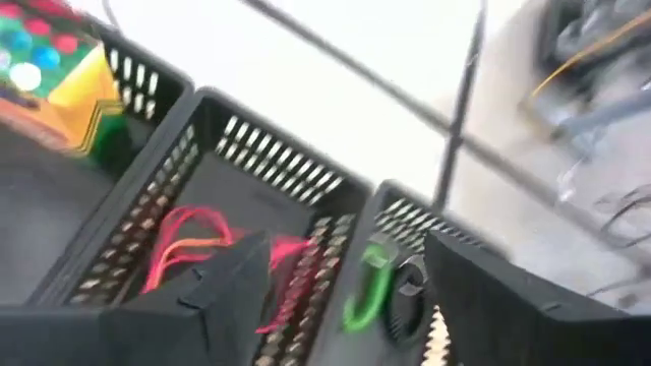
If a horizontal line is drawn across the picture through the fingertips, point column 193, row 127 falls above it.
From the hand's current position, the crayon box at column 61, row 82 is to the left.
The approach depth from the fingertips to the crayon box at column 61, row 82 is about 0.01m.
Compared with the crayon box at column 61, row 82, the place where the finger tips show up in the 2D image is lower.
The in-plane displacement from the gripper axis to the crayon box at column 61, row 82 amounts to 0.09m to the left and 0.05m up.
